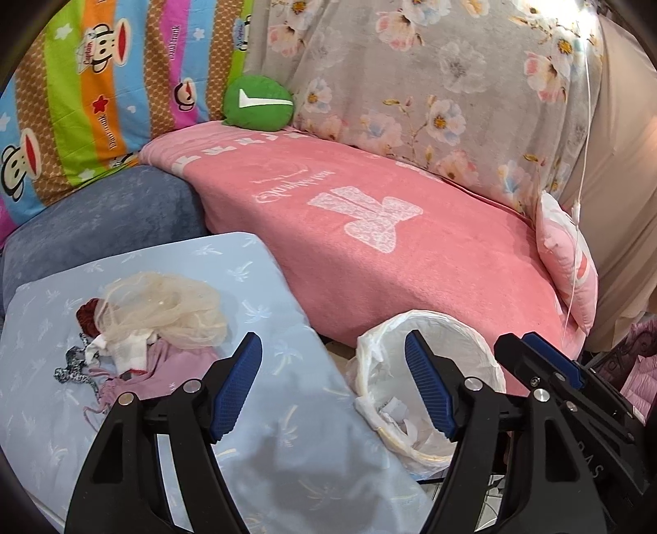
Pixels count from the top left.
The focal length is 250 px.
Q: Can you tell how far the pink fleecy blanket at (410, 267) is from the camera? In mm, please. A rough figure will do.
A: 443
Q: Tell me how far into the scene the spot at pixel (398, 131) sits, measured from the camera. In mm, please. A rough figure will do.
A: 887
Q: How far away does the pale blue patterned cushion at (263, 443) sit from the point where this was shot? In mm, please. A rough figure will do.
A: 219
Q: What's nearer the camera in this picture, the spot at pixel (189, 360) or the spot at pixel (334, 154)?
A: spot at pixel (189, 360)
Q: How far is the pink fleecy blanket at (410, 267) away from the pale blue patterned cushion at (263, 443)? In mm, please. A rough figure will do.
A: 366
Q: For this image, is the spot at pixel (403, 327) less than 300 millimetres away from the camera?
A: nope
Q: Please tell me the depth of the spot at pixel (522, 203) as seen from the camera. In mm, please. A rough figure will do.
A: 764
